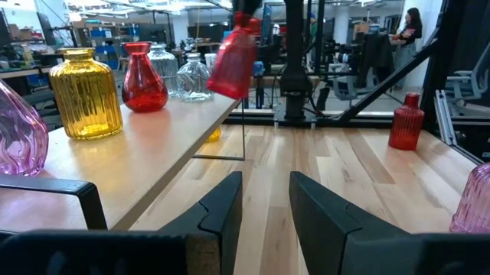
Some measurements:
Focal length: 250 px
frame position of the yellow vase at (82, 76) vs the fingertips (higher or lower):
Higher.
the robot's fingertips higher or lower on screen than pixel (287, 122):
Lower.
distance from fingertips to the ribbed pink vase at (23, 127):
20.1 centimeters.
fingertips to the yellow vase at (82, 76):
Left 17.7 centimeters; up 3.0 centimeters; forward 15.8 centimeters.
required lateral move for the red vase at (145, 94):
Left.
